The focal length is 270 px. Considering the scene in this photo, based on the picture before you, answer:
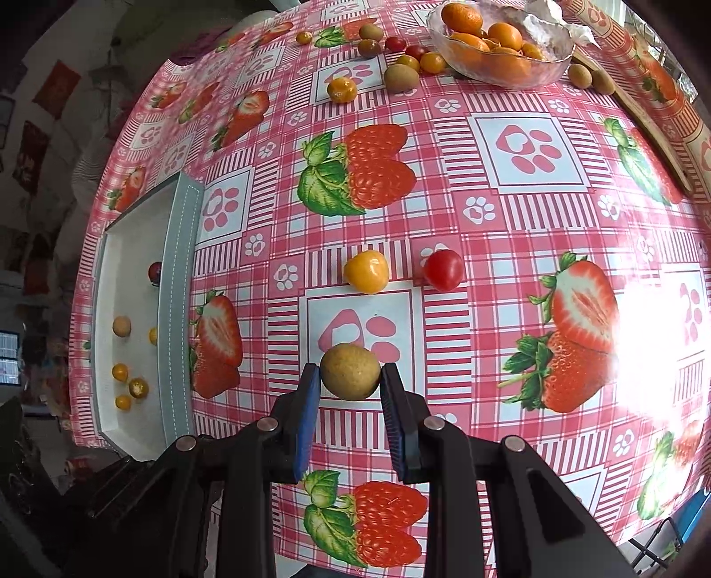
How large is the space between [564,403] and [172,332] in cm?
27.8

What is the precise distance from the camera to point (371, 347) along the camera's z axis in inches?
6.00

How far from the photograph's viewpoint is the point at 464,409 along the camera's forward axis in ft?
0.424

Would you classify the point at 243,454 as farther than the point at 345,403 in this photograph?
No

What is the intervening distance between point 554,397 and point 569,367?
1.9 centimetres

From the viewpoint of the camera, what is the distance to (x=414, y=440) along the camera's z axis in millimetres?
73

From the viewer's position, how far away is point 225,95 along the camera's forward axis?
0.870 ft

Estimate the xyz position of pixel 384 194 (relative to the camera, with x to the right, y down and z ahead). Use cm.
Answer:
(2.2, -6.9, 16.3)

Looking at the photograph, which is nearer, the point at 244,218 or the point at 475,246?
the point at 475,246

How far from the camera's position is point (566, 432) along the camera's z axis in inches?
4.09

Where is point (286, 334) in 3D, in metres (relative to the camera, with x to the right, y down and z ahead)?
(-0.040, 0.020, 0.174)

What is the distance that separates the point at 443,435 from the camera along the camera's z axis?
0.071m

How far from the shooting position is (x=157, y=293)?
0.232 meters

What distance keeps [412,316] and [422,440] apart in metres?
0.081

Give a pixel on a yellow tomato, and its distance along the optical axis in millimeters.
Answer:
(367, 273), 140 millimeters

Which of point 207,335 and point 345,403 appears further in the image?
point 207,335

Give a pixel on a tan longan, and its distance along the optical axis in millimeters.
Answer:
[351, 371], 110 millimeters

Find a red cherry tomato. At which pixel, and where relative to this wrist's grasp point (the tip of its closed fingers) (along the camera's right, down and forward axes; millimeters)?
[443, 269], offset (45, -53, -2)

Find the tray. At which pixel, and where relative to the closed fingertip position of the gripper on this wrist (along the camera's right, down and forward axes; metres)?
(177, 285), offset (-0.147, -0.052, 0.070)

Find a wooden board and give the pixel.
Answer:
(658,138)

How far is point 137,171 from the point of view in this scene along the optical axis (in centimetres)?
31.8

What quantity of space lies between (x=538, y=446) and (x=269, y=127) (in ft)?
1.062
